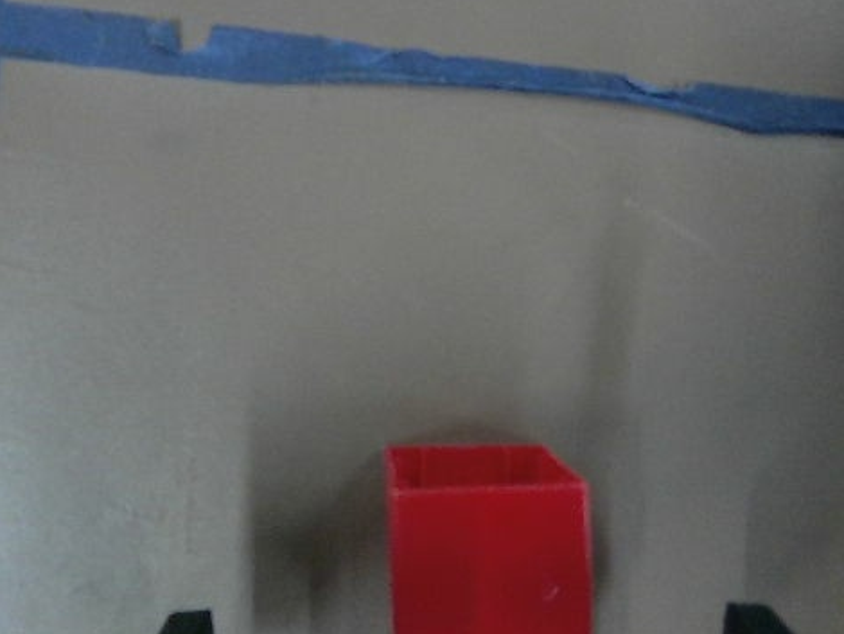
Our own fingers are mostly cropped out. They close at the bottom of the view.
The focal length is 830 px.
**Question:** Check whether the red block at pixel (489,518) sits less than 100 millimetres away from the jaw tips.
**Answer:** yes

